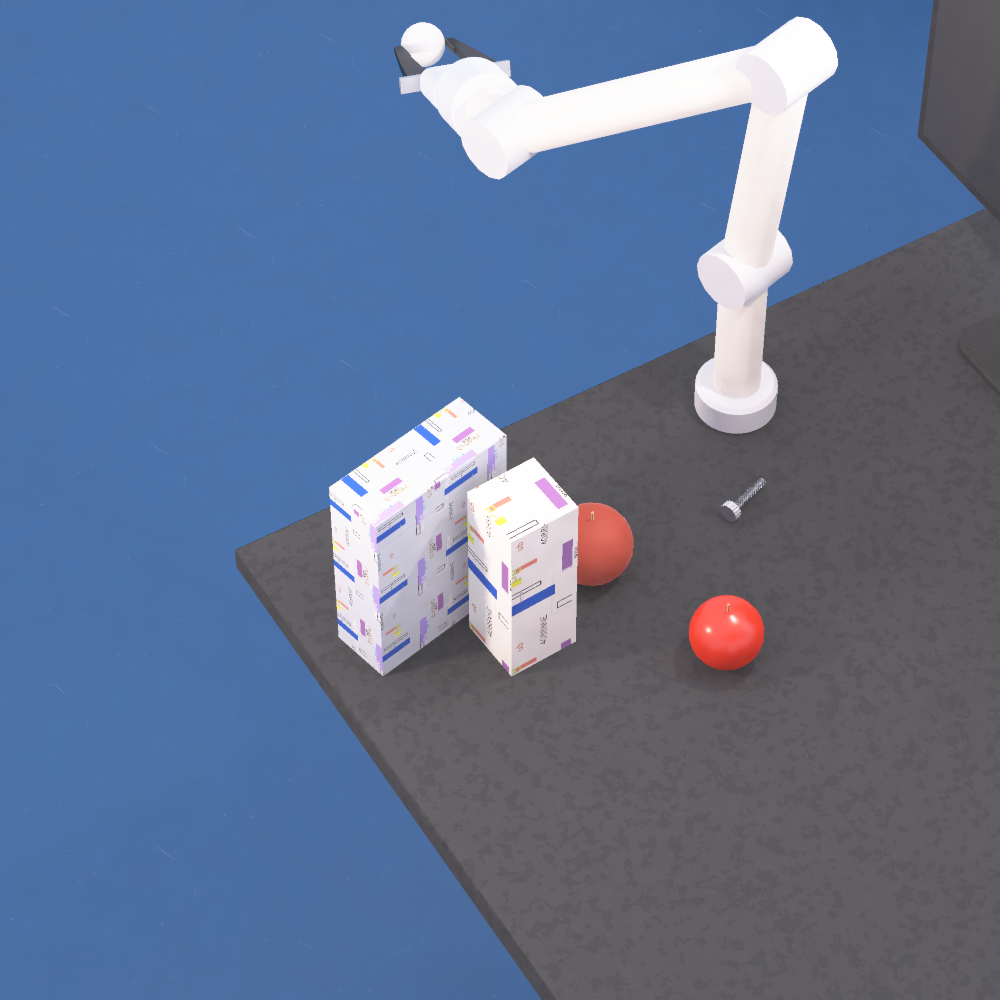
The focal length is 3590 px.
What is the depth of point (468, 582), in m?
3.25
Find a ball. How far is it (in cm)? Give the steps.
Position in the image: (424, 43)
Opposite edges: (409, 27), (439, 57)
Span in the image = sqrt((439 - 409)**2 + (57 - 27)**2) = 42 px
Physical span ~ 4.1 cm
Distance = focal length * physical span / span in the image = 3590 * 4.1 / 42 = 350.5 cm
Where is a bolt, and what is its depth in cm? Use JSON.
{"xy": [734, 507], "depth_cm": 333.8}
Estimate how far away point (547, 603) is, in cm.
318.9
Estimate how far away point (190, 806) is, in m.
4.23
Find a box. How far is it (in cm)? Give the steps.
Position in the image: (522, 566)
Opposite edges: (468, 567), (576, 567)
Span in the image = 576 - 468 = 108 px
Physical span ~ 9.8 cm
Distance = focal length * physical span / span in the image = 3590 * 9.8 / 108 = 325.8 cm
